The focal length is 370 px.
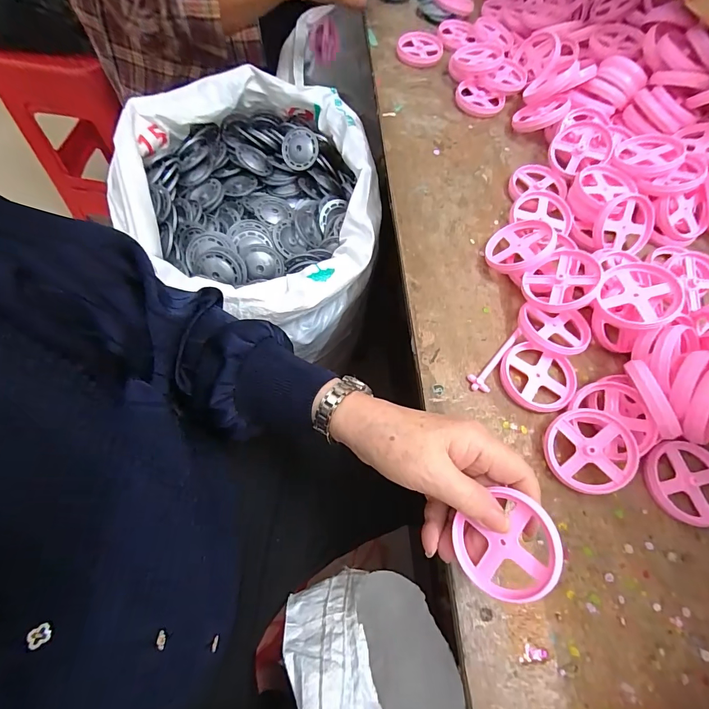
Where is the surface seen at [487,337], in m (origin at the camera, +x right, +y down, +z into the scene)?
(0.126, -0.016, 0.350)

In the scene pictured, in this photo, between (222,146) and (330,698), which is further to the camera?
(222,146)

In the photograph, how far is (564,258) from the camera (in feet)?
1.153

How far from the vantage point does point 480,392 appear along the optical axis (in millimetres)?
327

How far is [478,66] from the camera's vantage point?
50.0cm

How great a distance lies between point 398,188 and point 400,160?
4.7cm

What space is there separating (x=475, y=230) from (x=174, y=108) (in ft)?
1.443

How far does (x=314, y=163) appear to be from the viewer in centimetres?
56.1

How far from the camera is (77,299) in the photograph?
216 mm

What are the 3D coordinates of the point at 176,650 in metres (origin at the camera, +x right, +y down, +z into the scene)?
(-0.128, 0.213, 0.266)

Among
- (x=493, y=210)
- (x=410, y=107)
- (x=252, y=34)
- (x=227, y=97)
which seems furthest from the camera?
(x=252, y=34)

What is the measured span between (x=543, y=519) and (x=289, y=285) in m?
0.320

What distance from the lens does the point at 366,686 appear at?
317 mm

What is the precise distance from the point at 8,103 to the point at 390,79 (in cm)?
98.4

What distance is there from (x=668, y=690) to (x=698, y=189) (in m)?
0.456

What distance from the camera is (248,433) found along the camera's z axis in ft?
1.138

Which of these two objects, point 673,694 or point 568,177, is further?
point 568,177

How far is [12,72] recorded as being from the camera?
0.833m

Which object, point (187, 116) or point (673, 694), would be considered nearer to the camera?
point (673, 694)

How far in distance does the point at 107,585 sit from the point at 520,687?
0.901 ft

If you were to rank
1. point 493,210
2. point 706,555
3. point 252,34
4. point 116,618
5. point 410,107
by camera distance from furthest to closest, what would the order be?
1. point 252,34
2. point 410,107
3. point 493,210
4. point 706,555
5. point 116,618

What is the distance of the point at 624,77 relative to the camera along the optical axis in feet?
1.497

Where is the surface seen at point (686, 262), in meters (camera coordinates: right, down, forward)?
(0.345, -0.096, 0.385)
